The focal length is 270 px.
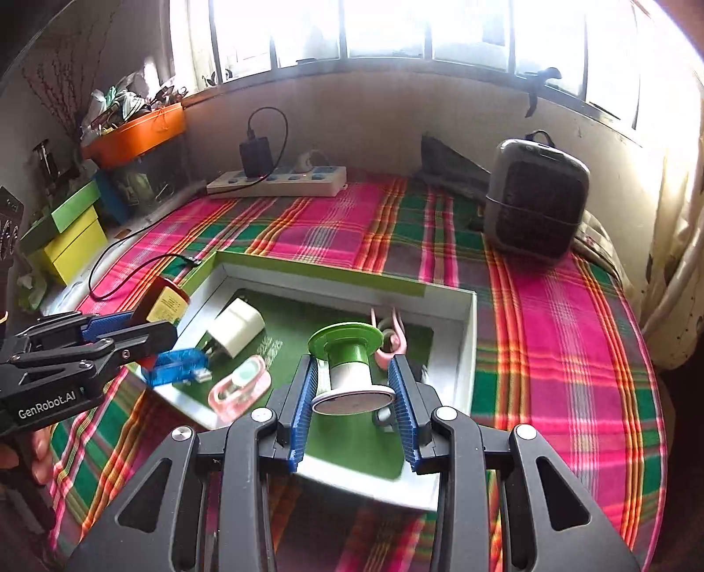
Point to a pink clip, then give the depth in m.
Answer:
[240,387], 0.160 m

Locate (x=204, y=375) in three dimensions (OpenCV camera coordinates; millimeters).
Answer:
(-109, 60, 175)

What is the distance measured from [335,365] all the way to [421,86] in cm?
44.0

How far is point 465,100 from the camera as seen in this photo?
318 mm

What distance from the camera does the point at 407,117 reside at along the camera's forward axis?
370 mm

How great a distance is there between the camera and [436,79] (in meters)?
0.312

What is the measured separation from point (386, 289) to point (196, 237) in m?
0.298

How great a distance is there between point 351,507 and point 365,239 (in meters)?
0.262

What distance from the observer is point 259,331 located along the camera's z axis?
218 millimetres

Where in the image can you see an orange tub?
[136,133]

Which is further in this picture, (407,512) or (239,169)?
(239,169)

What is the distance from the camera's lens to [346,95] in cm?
37.0

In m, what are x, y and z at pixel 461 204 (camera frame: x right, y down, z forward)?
(0.167, -0.137, 0.368)

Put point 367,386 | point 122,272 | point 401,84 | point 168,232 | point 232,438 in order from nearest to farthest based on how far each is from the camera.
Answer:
point 232,438 < point 367,386 < point 122,272 < point 401,84 < point 168,232

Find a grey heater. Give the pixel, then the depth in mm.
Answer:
[534, 206], 226 mm

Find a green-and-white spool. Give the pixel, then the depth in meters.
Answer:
[349,357], 0.108 meters

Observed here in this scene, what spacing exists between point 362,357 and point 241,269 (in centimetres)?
19.1

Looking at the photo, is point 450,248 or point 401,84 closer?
point 450,248

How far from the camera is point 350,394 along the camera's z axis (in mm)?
94

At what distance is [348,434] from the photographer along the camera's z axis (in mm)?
157

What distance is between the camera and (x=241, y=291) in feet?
0.832

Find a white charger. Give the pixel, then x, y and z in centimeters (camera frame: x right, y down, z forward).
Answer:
(235,330), at (-8.9, 2.7, 19.5)
